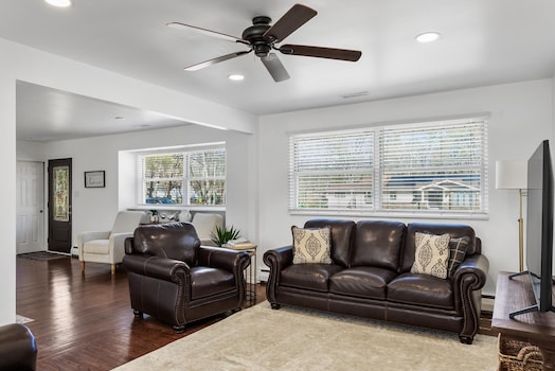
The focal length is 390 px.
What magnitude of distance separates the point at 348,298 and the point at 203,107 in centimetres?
283

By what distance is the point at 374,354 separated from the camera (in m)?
3.09

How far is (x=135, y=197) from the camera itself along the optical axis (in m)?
7.83

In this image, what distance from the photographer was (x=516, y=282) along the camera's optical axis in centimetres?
261

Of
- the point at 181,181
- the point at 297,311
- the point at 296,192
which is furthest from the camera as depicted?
the point at 181,181

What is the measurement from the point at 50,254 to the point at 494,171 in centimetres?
817

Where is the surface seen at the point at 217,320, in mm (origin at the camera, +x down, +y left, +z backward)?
(1368, 608, -3931)

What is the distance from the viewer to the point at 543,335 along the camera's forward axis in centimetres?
149

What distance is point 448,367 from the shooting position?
9.42 feet

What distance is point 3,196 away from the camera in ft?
9.60

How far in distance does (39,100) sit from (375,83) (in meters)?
4.01

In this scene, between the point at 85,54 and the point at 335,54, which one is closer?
the point at 335,54

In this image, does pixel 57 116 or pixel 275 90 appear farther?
pixel 57 116

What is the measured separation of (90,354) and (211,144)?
4.20m

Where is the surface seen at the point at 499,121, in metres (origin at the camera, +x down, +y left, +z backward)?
(-0.69, -2.40, -4.33)

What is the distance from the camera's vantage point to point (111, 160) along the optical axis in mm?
7607

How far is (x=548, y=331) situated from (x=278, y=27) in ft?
6.34

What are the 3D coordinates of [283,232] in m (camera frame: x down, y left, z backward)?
(0.69, -0.08, -5.74)

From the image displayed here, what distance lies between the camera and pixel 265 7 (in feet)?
8.20

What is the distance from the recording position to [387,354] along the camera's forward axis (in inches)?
122

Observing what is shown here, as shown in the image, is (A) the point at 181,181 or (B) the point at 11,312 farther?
(A) the point at 181,181

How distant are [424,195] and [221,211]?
3.36 m

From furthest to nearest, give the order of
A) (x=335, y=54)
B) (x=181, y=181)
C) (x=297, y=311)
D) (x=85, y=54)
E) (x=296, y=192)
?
(x=181, y=181)
(x=296, y=192)
(x=297, y=311)
(x=85, y=54)
(x=335, y=54)
